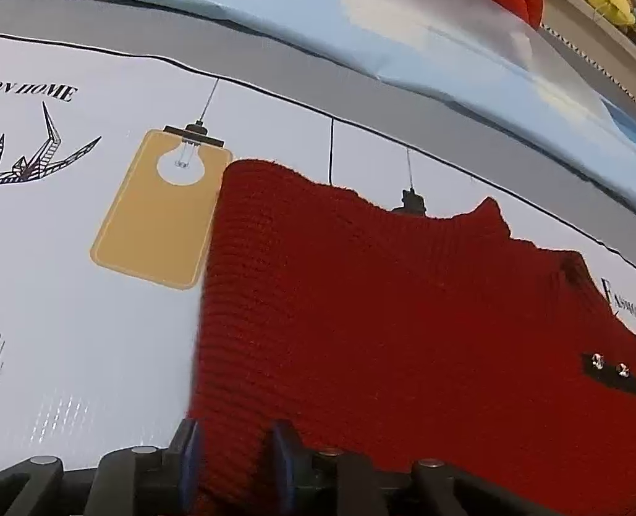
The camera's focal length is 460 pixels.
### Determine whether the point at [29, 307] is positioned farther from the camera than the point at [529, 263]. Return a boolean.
false

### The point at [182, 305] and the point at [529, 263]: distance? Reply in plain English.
It's about 9.9 inches.

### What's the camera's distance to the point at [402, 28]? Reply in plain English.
It's roughly 19.5 inches from the lens.

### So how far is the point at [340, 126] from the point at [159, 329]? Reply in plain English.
Straight line: 8.9 inches.

